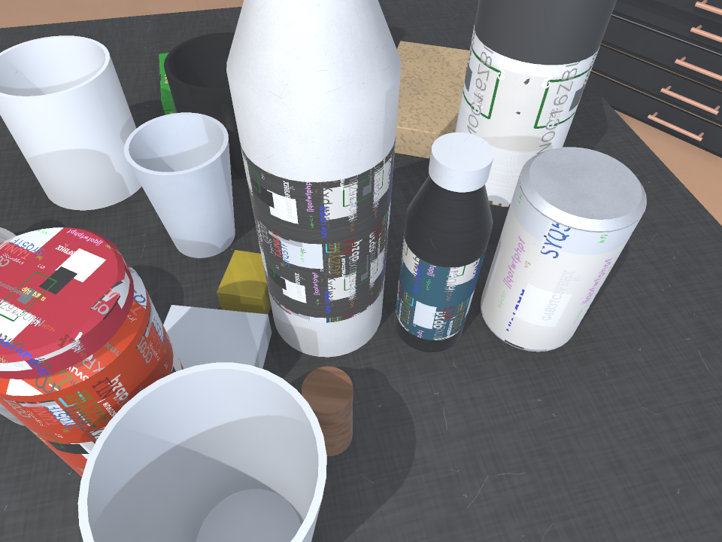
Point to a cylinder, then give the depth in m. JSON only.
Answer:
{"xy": [331, 406], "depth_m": 0.271}

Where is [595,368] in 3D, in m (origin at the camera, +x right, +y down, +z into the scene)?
(0.153, 0.064, 0.352)

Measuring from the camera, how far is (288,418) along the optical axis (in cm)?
22.8

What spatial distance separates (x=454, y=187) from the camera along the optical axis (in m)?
0.259

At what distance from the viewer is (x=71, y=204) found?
0.433 meters

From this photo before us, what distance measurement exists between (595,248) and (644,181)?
243 millimetres

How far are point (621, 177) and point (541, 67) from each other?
0.256 feet

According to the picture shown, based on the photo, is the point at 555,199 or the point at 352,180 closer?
the point at 352,180

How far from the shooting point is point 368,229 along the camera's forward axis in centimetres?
27.5

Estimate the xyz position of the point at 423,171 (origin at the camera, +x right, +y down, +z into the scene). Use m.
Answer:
(0.056, -0.088, 0.476)

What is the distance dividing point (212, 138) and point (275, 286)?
0.133m

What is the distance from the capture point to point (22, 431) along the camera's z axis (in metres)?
0.318

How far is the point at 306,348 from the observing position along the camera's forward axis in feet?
1.146

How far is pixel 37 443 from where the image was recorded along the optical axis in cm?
31.4

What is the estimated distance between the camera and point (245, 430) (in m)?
0.254

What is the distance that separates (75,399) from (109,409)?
0.057ft

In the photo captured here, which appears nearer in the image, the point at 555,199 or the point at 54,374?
the point at 54,374

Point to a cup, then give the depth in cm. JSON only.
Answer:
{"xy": [190, 192], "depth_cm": 34.8}
